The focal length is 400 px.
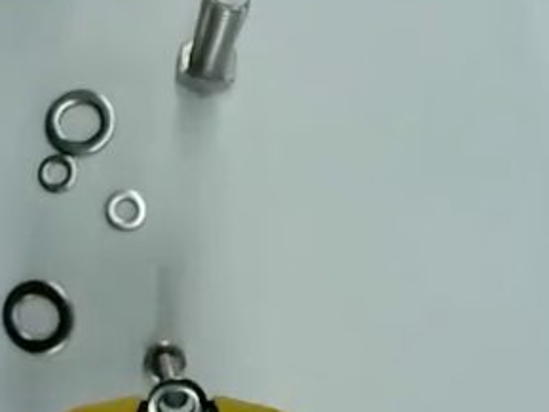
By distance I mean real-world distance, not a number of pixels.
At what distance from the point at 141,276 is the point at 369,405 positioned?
0.15m

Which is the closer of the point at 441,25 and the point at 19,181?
the point at 19,181

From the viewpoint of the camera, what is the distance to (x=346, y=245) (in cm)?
21.5

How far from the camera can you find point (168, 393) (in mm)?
119

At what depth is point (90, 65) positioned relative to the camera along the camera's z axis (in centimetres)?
18.8

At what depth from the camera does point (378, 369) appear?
21.2cm

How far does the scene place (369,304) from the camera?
0.21 metres

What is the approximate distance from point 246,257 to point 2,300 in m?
0.12

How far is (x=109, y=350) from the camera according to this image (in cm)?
16.8

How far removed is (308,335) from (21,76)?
0.20 m

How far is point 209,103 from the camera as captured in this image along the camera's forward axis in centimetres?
20.4

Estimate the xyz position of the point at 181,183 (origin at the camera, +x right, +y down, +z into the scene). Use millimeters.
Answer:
(-45, -11, 192)

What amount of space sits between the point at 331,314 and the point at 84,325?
125mm

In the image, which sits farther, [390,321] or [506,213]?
[506,213]

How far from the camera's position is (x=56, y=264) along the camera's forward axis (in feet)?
0.55

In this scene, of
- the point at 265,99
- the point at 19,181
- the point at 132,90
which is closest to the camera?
the point at 19,181

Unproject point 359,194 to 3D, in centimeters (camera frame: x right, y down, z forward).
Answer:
(4.8, -0.7, 22.3)

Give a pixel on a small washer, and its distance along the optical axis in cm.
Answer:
(175,409), 11.8 cm
